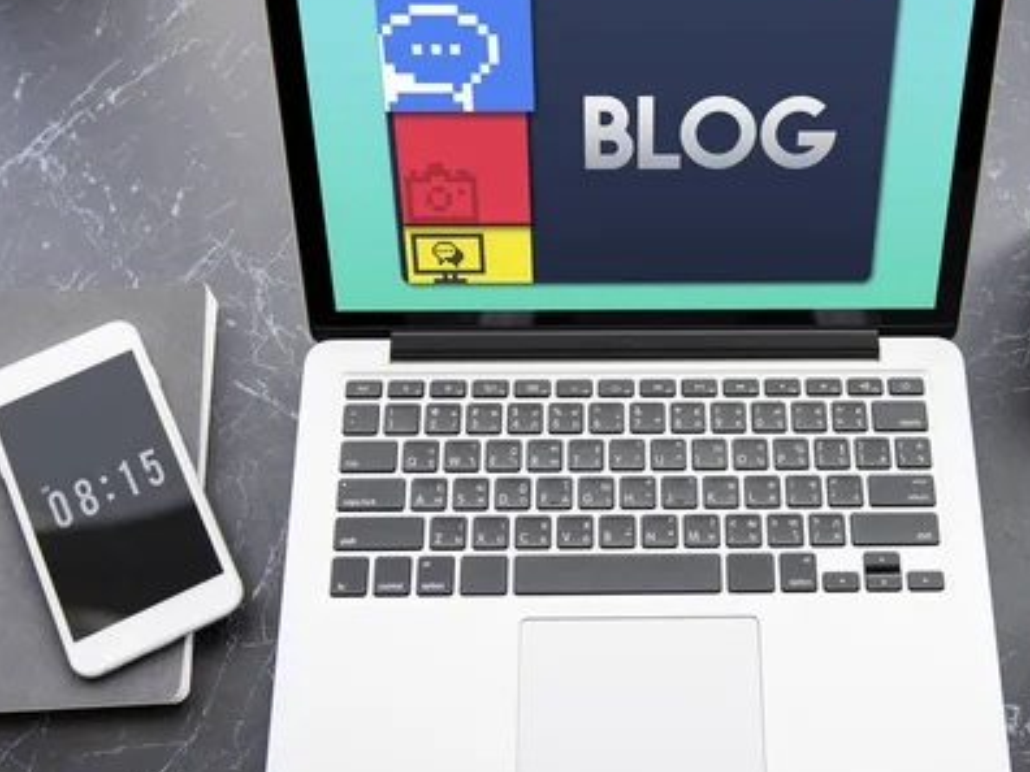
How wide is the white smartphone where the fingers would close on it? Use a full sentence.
The span of the white smartphone from edge to edge is 7.9 cm.

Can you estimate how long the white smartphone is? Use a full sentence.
Judging from the image, the white smartphone is about 14.0 cm long.

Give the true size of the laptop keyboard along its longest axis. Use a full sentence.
The span of the laptop keyboard along its longest direction is 25.8 cm.

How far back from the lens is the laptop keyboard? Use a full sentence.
By my estimate, the laptop keyboard is 107.5 cm from the camera.

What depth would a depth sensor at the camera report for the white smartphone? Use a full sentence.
Along the camera's viewing axis, the white smartphone is 107.8 cm out.

